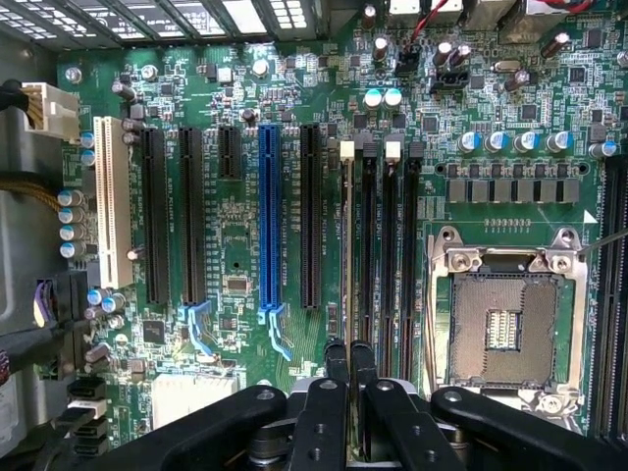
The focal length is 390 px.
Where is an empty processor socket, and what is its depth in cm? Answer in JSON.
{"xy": [505, 318], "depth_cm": 19.0}
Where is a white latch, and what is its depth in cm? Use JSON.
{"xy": [345, 151], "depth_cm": 17.4}
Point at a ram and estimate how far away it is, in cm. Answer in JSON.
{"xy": [348, 246], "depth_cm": 19.2}
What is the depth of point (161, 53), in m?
0.20
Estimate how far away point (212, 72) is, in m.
0.20
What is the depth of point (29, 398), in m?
0.20
